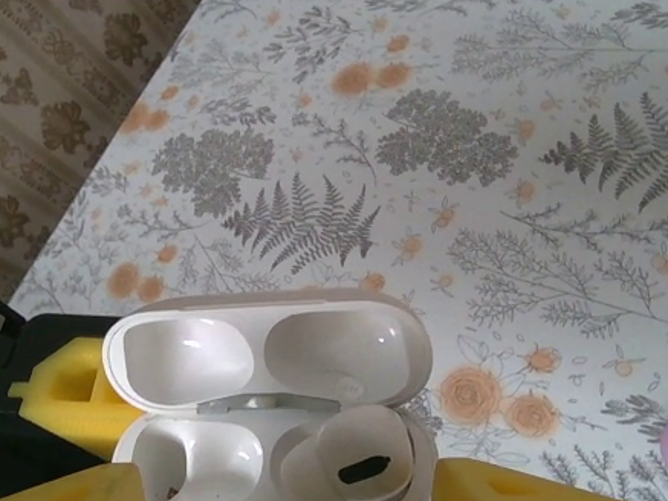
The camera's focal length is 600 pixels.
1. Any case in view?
Yes.
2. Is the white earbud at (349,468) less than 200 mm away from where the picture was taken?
Yes.
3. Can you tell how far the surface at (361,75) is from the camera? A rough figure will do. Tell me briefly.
591 mm, roughly.
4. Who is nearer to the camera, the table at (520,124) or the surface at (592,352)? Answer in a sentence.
That would be the surface at (592,352).
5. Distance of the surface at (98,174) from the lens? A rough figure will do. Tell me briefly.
684 mm or so.
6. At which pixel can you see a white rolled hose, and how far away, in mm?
I can't tell, because I don't see any white rolled hose.
